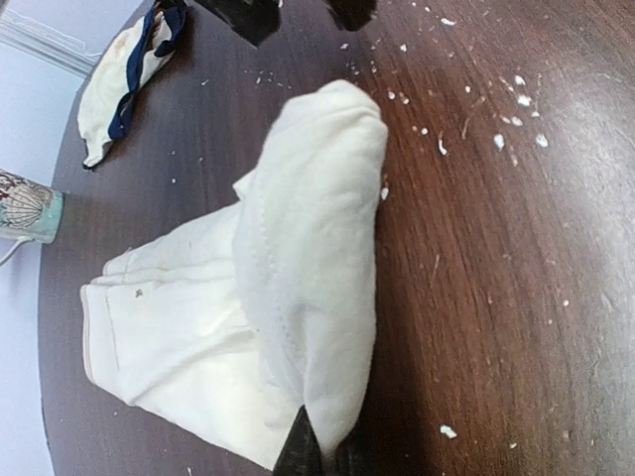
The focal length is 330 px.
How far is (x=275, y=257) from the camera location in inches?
3.00

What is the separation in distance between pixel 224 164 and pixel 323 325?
0.11 metres

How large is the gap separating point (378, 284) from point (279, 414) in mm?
52

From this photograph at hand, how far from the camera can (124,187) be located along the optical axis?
222mm

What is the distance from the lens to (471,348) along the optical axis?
0.08 meters

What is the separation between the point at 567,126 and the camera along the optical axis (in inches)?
3.03

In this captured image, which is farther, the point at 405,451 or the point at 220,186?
the point at 220,186

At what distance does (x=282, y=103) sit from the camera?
141 mm

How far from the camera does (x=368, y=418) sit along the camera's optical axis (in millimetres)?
95

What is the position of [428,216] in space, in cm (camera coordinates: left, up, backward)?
(-3.1, 0.9, -9.7)

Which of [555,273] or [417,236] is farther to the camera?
[417,236]

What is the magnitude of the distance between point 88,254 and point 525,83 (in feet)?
1.06

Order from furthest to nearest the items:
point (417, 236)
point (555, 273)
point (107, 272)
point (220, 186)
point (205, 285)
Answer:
point (107, 272) > point (220, 186) > point (205, 285) > point (417, 236) > point (555, 273)

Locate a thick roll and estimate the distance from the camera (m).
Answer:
(317, 249), 0.074 m

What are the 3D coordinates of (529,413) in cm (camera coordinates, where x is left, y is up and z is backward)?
(-5.4, -4.4, -7.1)

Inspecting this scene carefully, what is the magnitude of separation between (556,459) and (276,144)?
0.11 m

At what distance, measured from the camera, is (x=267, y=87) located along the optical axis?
0.489 feet

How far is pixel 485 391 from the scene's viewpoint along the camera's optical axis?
0.258 ft
